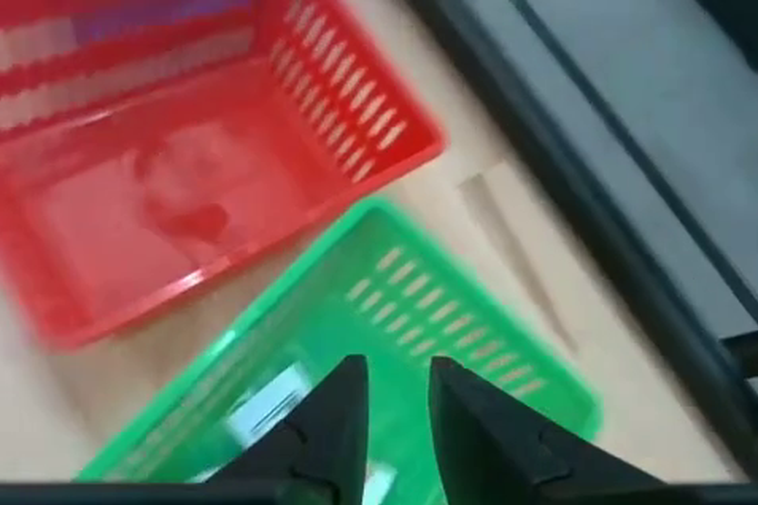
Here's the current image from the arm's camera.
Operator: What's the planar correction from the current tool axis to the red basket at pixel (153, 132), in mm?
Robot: The alignment correction needed for the red basket at pixel (153, 132) in the tool frame is 94 mm to the left and 39 mm up.
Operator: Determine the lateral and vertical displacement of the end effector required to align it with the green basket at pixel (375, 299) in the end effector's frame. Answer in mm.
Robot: Go 1 mm to the left and 23 mm down.
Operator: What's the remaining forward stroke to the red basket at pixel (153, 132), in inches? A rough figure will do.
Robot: It's 5 in.
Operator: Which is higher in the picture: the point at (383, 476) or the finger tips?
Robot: The finger tips are higher in the picture.
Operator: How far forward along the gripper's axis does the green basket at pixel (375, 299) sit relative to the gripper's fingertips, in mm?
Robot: 97 mm in the pointing direction.
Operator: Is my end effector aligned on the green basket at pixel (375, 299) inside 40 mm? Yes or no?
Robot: Yes
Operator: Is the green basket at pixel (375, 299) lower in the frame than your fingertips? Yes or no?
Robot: No.
